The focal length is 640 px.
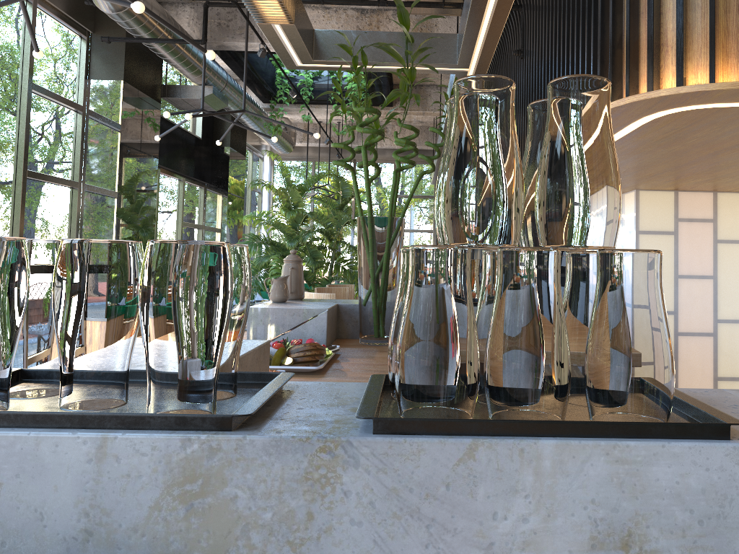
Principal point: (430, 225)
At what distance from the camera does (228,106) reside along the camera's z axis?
8977mm

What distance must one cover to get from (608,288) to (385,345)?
1.90m

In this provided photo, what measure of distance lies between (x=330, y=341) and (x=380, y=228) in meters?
0.50

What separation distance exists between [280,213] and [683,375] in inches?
313

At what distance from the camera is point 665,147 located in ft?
11.2

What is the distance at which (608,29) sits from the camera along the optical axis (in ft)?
9.11

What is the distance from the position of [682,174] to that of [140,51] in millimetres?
6053

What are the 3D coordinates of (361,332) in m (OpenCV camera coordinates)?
(-0.28, 0.43, 2.59)

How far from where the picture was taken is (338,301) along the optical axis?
292cm

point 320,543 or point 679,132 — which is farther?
point 679,132

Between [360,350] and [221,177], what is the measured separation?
917 centimetres

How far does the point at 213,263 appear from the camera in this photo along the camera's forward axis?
2.41 ft

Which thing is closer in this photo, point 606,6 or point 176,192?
point 606,6

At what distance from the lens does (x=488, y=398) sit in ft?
2.52

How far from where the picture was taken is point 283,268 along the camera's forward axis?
117 inches

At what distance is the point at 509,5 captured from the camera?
7.50 ft

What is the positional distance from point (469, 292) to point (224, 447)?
1.06ft

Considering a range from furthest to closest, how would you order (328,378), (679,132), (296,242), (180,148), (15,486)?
1. (296,242)
2. (180,148)
3. (679,132)
4. (328,378)
5. (15,486)

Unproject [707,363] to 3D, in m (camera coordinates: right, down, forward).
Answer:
(2.25, 1.12, 5.21)

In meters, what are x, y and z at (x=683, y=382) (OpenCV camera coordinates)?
(2.05, 1.27, 5.19)

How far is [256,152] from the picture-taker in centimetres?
1422

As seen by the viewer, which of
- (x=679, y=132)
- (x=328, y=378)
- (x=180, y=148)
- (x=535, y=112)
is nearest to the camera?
(x=535, y=112)

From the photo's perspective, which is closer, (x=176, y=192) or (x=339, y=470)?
(x=339, y=470)
